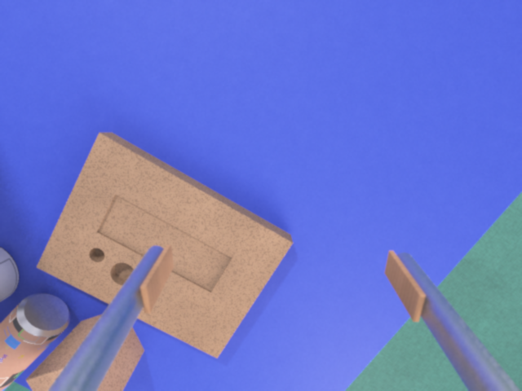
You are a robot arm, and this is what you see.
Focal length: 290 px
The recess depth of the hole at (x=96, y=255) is 1.1 cm.
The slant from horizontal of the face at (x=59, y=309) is 90 deg.
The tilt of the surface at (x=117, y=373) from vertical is 0 deg.
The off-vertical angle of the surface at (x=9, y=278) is 0 deg.
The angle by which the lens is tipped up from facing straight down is 12 deg.
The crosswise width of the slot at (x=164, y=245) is 4.6 cm.
